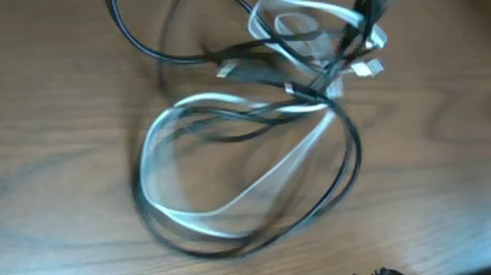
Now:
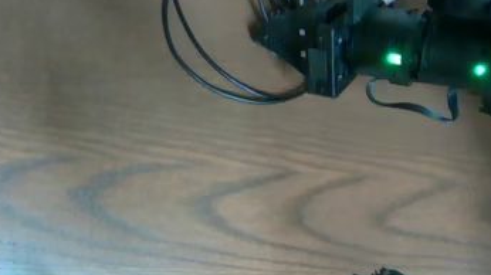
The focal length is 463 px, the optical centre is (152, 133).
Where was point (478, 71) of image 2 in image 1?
moved
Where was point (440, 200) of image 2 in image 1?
[384, 127]
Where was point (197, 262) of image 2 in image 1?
[131, 260]
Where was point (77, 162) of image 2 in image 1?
out of view
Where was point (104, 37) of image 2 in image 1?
out of view
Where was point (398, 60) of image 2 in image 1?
moved
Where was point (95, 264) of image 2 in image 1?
out of view
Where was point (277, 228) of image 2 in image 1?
[216, 198]
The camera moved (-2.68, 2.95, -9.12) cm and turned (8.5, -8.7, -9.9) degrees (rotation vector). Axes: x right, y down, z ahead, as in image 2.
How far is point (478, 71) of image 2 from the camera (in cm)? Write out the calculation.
In image 1: it moved, so can't triangulate
Depth ~ 31.2 cm
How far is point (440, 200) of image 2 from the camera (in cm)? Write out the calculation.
In image 1: (384, 127)
Lens distortion: small
Without the rotation = (384, 127) rotated by (-8.5, 8.7, 9.9) degrees = (476, 250)
Disparity in y = 250 - 200 = 50 px
Pixels from centre = 250 - 133 = 117 px
Depth = (focal length * move down - pixels from centre * move ahead) / disparity = (463 * 2.95 - 117 * (-9.12)) / 50 = (1365.85 - (-1067.04)) / 50 = 2432.89 / 50 = 48.7 cm
